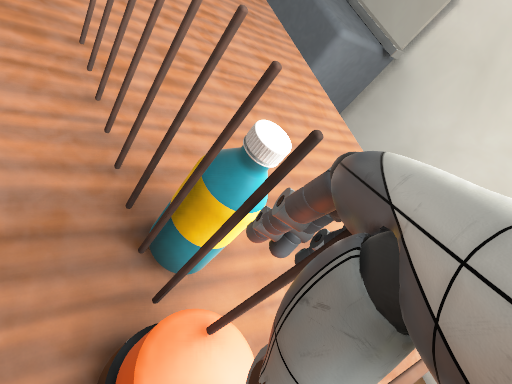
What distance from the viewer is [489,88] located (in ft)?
4.685

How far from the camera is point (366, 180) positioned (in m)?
0.106

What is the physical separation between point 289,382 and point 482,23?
5.819ft

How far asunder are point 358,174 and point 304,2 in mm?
1585

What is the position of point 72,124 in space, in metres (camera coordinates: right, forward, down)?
(-0.204, 0.400, -0.075)

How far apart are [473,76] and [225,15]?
117.7 cm

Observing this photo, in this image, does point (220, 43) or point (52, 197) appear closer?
point (220, 43)

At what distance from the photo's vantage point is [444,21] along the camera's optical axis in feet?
5.075

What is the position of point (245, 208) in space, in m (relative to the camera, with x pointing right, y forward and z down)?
(-0.007, 0.224, 0.010)

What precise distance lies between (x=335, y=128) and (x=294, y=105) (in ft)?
0.358

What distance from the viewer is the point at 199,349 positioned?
9.87 inches

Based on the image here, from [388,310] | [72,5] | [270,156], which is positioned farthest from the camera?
[72,5]

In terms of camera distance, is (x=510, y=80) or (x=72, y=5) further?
(x=510, y=80)

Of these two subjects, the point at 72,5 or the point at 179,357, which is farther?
the point at 72,5

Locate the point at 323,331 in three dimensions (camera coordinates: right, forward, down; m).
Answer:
(0.016, 0.085, 0.033)

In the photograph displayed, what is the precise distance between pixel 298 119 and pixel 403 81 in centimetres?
122.5

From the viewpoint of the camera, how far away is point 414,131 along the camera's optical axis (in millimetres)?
1658

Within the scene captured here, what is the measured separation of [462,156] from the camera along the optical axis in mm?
1509

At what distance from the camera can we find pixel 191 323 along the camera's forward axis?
25.8cm

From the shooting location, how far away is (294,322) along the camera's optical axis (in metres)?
0.091

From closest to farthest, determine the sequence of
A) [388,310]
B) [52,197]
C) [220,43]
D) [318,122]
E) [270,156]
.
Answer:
[388,310] → [220,43] → [270,156] → [52,197] → [318,122]

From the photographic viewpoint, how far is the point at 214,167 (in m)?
0.286

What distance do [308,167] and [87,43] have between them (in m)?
0.380
